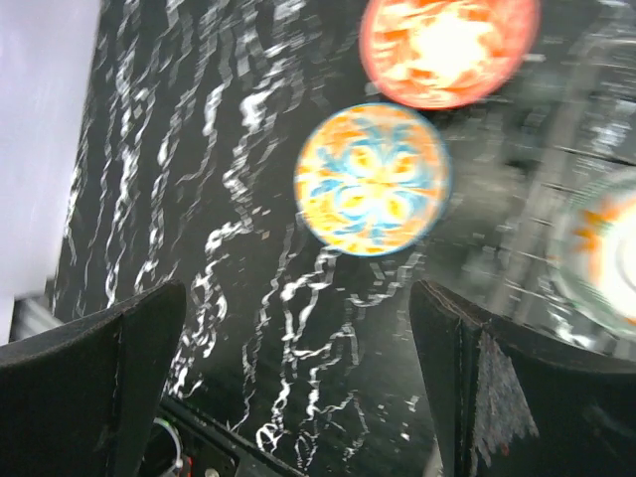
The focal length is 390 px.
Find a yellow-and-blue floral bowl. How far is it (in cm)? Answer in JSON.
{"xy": [372, 178], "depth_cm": 35.5}
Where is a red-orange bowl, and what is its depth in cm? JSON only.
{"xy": [413, 40], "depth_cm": 32.1}
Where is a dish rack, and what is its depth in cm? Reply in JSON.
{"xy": [590, 128], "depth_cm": 29.4}
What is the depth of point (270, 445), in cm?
42.7
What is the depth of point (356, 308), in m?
0.378
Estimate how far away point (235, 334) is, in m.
0.436
